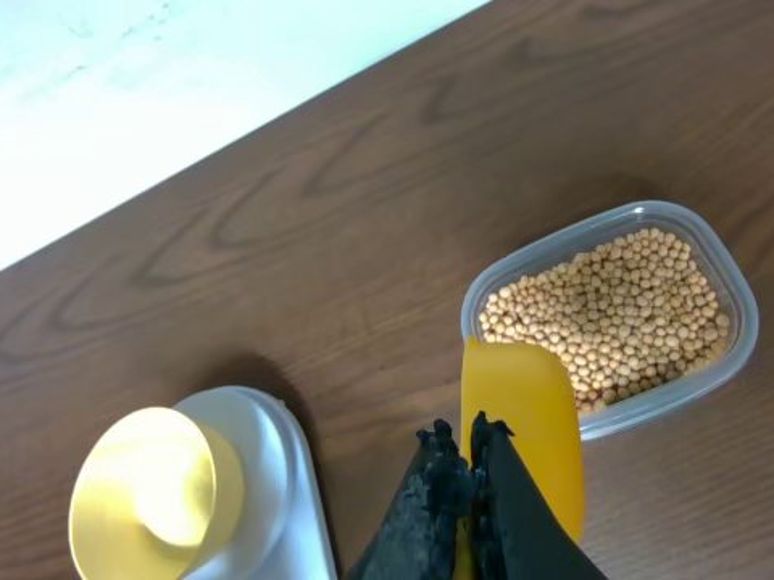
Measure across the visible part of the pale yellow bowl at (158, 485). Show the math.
True span ~ 12.0 cm
Opposite edges: (73, 493), (242, 493)
Apparent span = 242 - 73 = 169 px
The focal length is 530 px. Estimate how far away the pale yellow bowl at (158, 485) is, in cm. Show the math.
Depth = focal length * true span / apparent span = 530 * 12.0 / 169 = 37.6 cm
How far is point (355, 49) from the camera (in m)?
0.507
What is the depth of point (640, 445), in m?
0.340
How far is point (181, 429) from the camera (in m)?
0.353
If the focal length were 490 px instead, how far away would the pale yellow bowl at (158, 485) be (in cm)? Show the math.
Depth = focal length * true span / apparent span = 490 * 12.0 / 169 = 34.8 cm
